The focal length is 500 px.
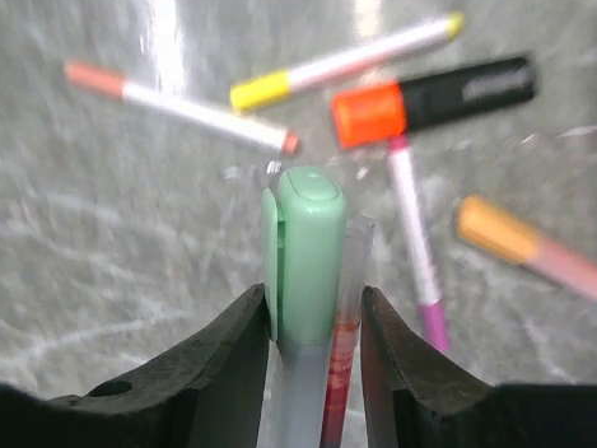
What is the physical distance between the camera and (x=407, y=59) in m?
0.262

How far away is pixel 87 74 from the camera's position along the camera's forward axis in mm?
265

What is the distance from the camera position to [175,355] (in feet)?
0.307

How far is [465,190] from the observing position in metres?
0.272

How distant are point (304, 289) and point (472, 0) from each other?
0.675 feet

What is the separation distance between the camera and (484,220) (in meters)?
0.255

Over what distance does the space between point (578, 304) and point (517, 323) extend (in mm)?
37

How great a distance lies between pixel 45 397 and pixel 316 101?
235 millimetres

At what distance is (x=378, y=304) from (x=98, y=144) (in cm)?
21.0

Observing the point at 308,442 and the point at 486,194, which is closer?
the point at 308,442

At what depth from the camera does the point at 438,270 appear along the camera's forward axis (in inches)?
11.01

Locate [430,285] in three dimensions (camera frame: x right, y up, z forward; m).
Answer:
(0.073, -0.034, 0.271)

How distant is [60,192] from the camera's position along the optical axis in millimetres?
283

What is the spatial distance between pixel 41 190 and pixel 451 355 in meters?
0.250

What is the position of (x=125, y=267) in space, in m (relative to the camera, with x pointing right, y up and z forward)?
(-0.097, -0.025, 0.288)

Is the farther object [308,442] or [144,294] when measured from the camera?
[144,294]

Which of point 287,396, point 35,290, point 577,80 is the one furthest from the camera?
point 35,290

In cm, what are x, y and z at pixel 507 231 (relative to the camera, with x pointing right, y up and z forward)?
(10.9, -0.4, 25.5)

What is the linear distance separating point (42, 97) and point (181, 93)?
0.244ft

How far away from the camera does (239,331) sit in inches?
4.16

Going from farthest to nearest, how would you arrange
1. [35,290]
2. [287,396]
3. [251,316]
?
[35,290]
[287,396]
[251,316]

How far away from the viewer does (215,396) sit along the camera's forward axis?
79mm

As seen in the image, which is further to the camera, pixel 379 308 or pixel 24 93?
pixel 24 93
